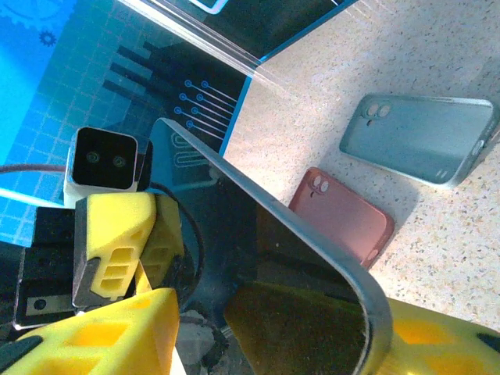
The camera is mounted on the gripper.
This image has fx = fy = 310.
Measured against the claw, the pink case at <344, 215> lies right.
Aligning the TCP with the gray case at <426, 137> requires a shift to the right.
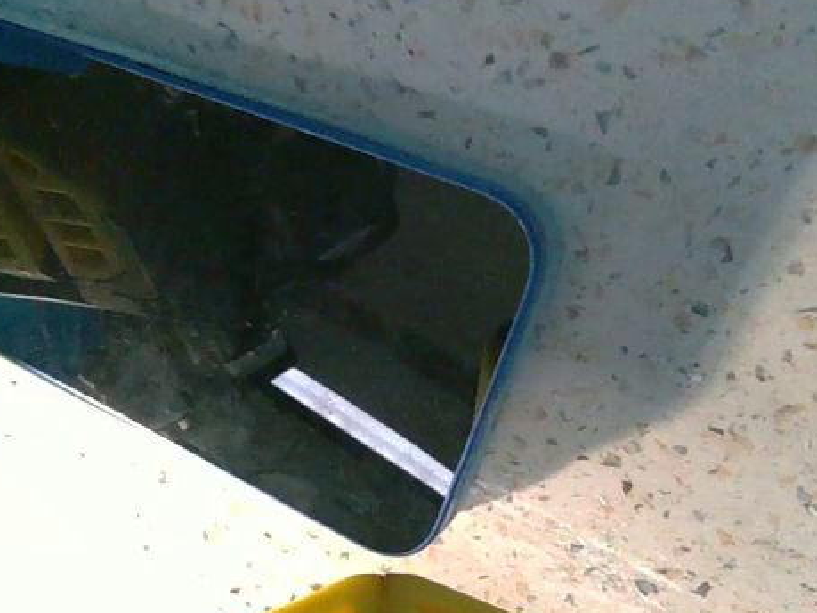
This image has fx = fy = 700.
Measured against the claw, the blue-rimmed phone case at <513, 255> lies right.
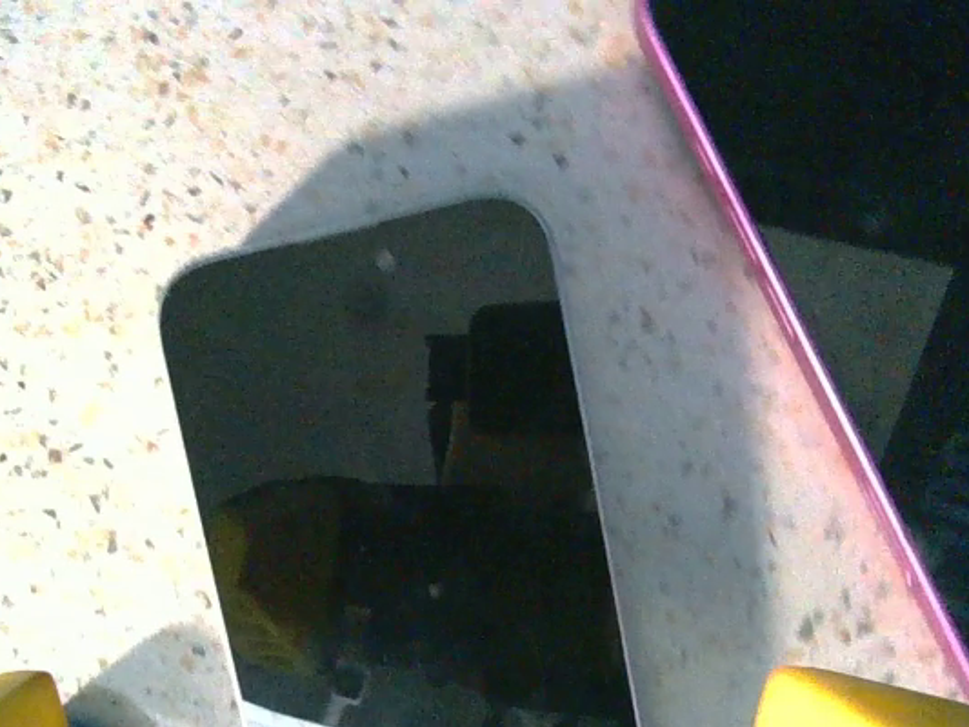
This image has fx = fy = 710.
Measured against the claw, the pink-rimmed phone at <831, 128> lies right.
